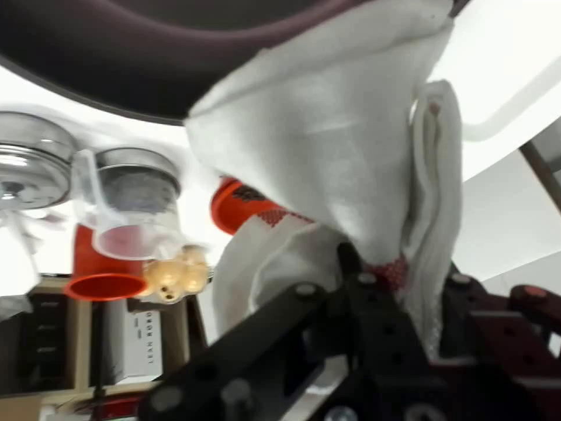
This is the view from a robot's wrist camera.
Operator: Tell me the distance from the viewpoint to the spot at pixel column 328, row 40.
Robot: Looks like 0.133 m.
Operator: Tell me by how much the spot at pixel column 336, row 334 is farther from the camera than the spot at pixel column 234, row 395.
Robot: Depth difference is 0.033 m.
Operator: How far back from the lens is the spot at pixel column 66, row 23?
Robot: The camera is 0.277 m from the spot at pixel column 66, row 23.
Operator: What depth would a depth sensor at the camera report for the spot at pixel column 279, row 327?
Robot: 0.105 m from the camera.
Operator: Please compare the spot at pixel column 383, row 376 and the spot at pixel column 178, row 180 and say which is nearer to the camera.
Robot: The nearer one is the spot at pixel column 383, row 376.
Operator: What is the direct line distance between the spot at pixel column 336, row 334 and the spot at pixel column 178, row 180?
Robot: Approximately 0.372 m.
